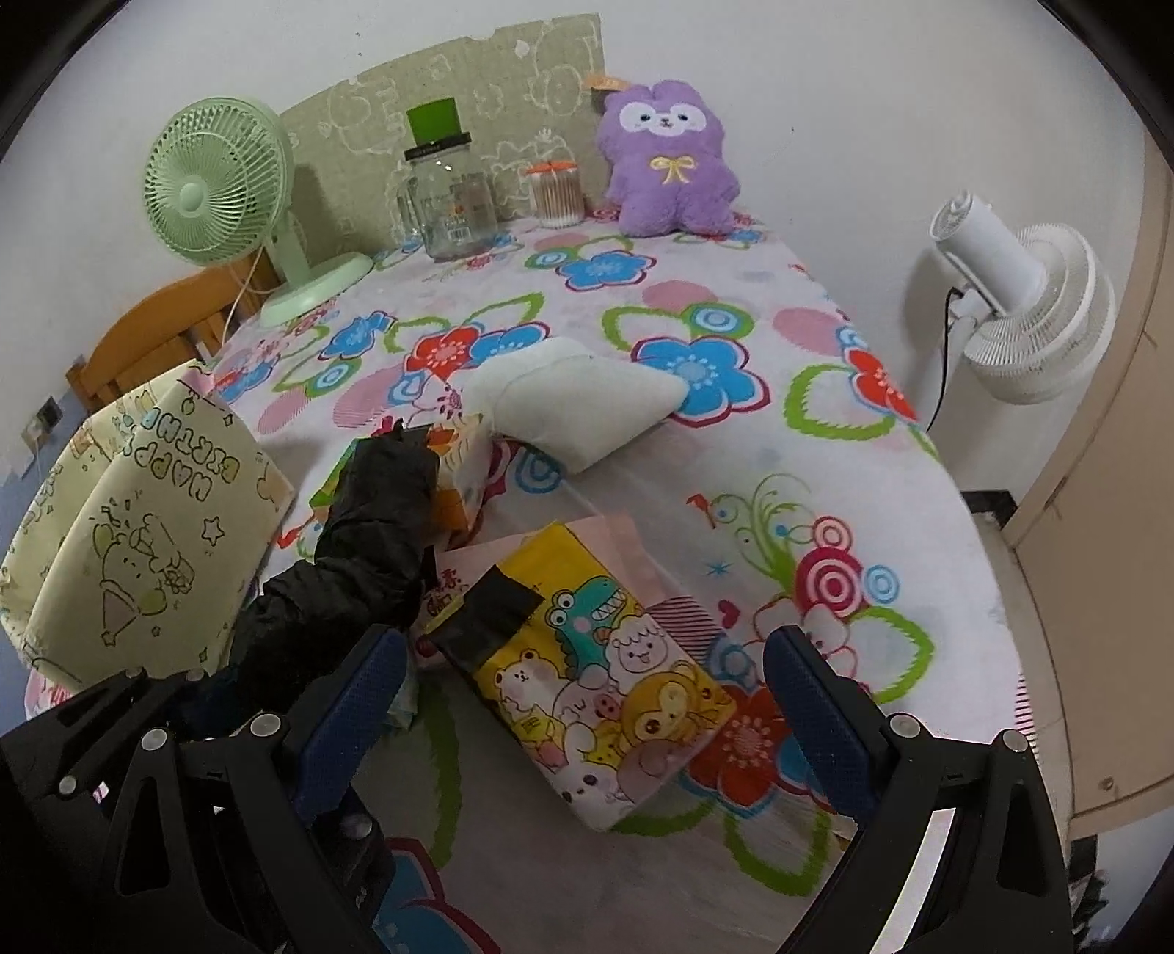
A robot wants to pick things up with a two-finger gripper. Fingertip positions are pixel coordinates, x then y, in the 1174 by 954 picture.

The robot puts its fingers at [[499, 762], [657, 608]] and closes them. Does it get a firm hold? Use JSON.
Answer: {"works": true}

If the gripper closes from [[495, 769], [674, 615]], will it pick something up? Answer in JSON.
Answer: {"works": true}

